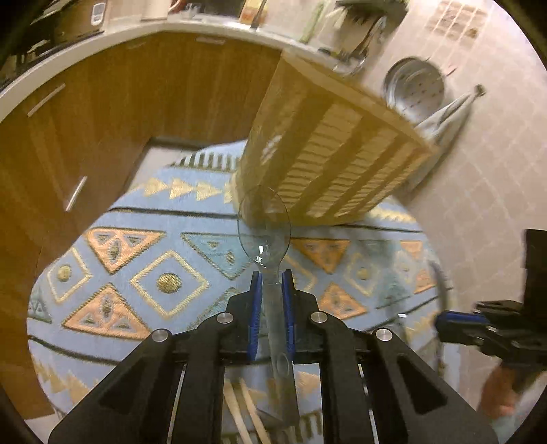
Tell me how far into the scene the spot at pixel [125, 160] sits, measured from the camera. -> roughly 80.1 centimeters
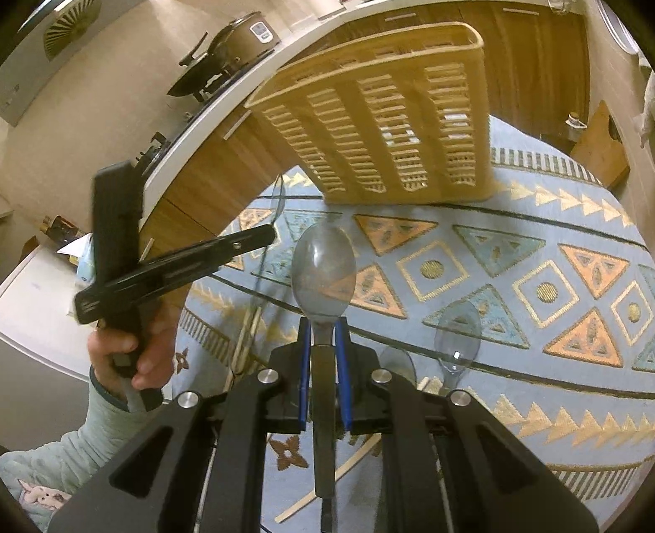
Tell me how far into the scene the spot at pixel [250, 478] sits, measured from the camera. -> roughly 4.2 centimeters
